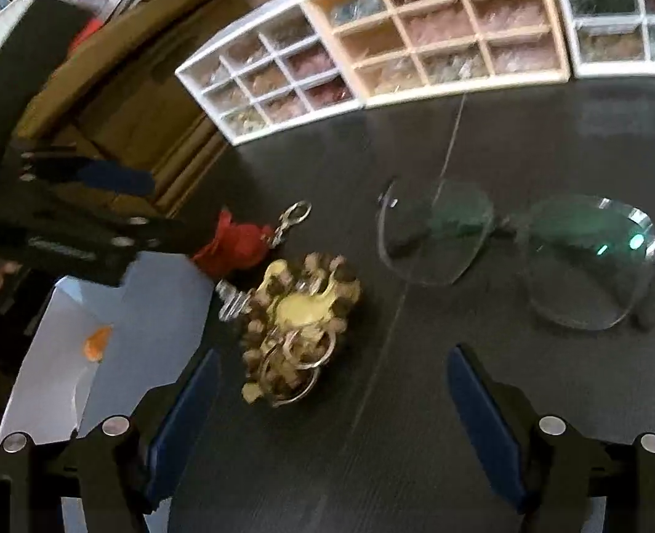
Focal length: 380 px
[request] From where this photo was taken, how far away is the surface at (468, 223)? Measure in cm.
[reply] roughly 18.3 centimeters
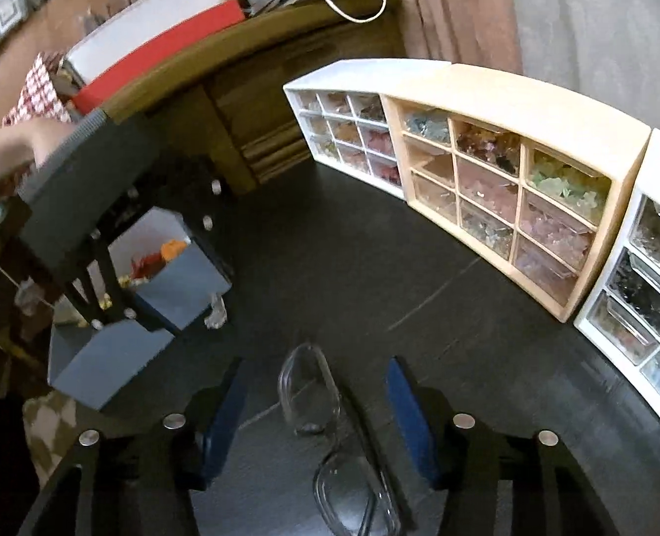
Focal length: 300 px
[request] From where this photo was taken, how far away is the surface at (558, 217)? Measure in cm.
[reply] roughly 13.2 centimeters
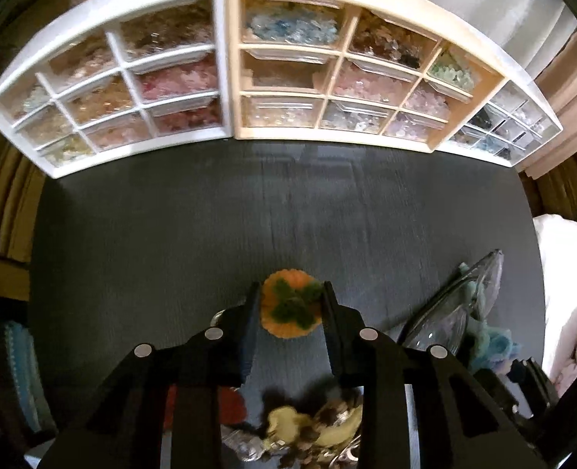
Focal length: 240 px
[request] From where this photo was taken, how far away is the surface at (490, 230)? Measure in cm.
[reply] roughly 17.7 centimeters
